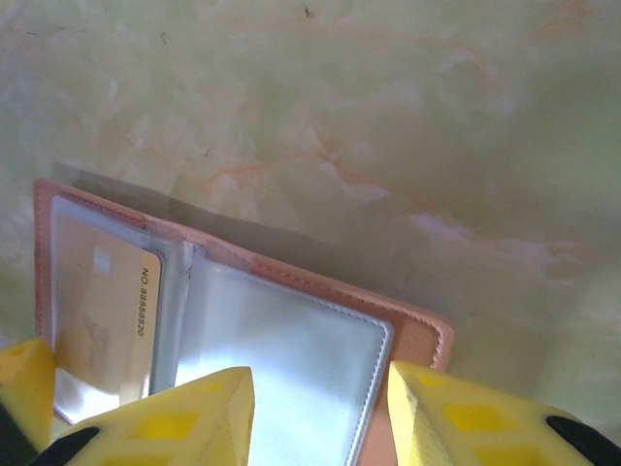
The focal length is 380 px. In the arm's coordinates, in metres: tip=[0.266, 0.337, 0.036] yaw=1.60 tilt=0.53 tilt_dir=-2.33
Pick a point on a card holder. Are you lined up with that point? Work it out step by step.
Card holder: pixel (417, 335)
Spot straight below the gripper: (346, 352)
Gap right in the picture ≈ 0.020 m
Gap up in the picture ≈ 0.006 m
Picture right, in the arm's axes = (cos(yaw), sin(yaw)) = (cos(1.60), sin(1.60)) = (-0.029, 1.000)
Picture up, in the arm's axes = (-sin(yaw), cos(yaw)) = (-1.000, -0.029)
Move = gap right × picture right + gap up × picture up = 0.020 × (-0.029, 1.000) + 0.006 × (-1.000, -0.029) = (-0.007, 0.020) m
Target = tip + move = (0.266, 0.337) + (-0.007, 0.020) = (0.259, 0.357) m
Distance to move = √((-0.007)² + 0.020²) = 0.021 m
Lined up (within 0.02 m)? 0.021 ≥ 0.02, so no
